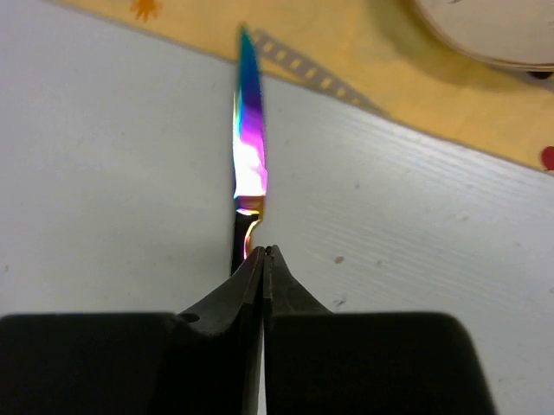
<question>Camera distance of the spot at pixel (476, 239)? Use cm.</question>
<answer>I'd say 20.4 centimetres.</answer>
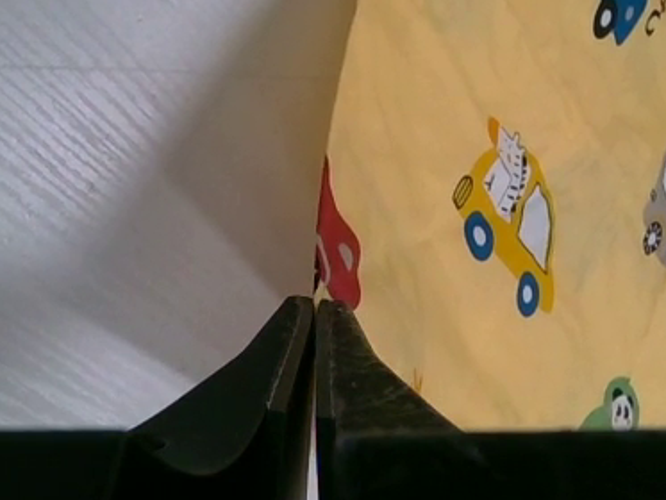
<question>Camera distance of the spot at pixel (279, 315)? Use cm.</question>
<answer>I'd say 13.1 centimetres.</answer>
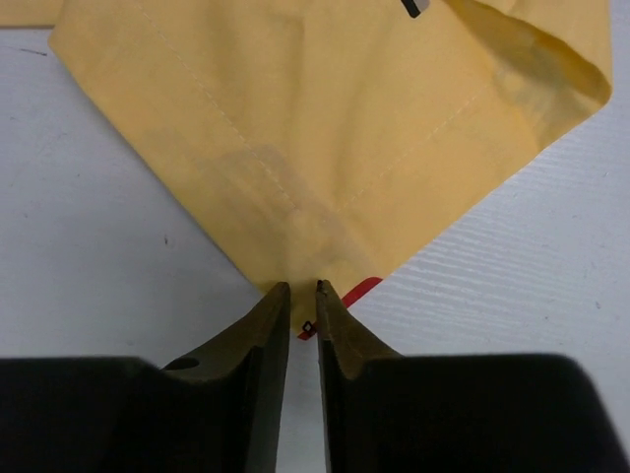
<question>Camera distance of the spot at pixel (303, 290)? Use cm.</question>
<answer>I'd say 14.6 centimetres.</answer>
